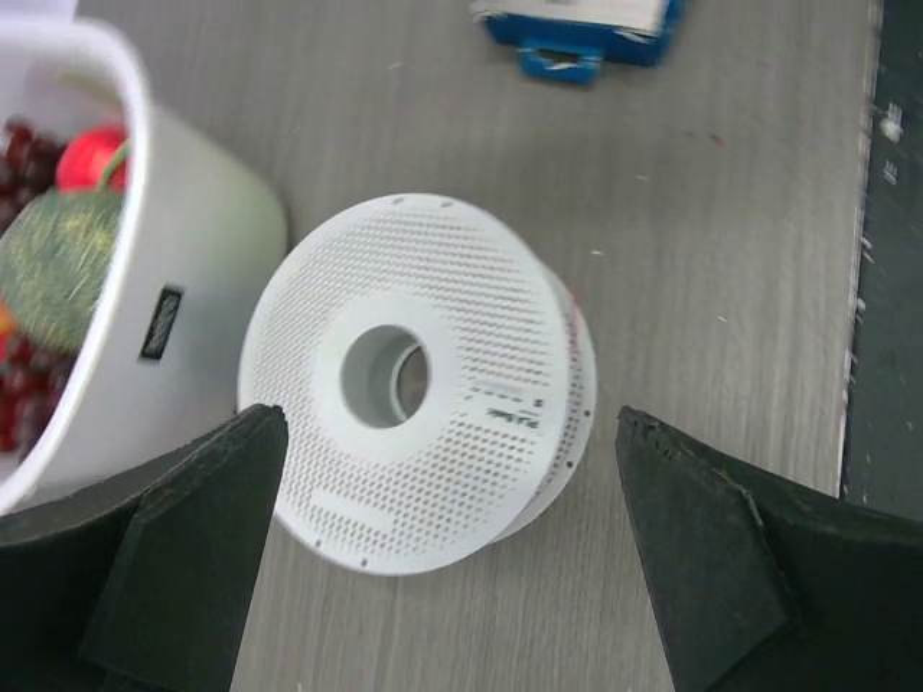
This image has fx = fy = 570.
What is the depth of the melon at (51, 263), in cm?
37.0
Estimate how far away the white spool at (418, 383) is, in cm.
30.4
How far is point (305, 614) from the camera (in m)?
0.373
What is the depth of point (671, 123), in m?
0.321
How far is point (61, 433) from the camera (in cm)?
27.7
